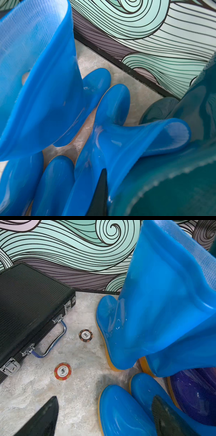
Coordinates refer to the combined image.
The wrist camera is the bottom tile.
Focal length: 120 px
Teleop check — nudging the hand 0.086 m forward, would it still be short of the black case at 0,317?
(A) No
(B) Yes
(B) Yes
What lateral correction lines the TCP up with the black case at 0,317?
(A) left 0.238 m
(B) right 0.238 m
(A) left 0.238 m
